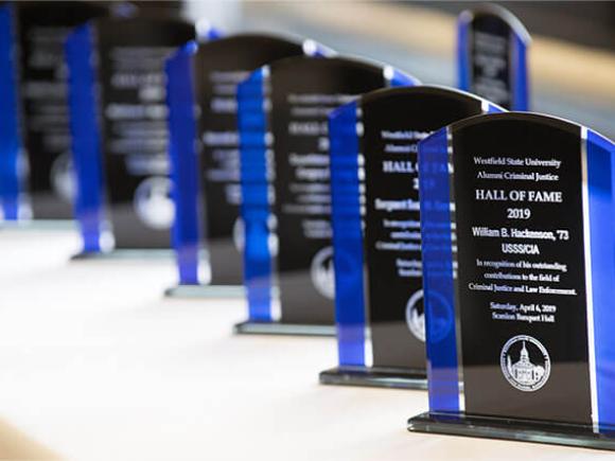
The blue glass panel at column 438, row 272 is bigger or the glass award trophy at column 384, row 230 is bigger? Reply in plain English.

Judging true size, the larger of the blue glass panel at column 438, row 272 and the glass award trophy at column 384, row 230 is the glass award trophy.

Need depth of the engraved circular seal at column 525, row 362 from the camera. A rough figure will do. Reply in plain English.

The engraved circular seal at column 525, row 362 is at a depth of 146 cm.

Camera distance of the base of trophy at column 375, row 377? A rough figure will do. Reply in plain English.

Along the camera's viewing axis, the base of trophy at column 375, row 377 is 162 cm out.

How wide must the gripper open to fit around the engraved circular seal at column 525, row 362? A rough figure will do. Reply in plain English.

The estimated width of the engraved circular seal at column 525, row 362 is 4 cm.

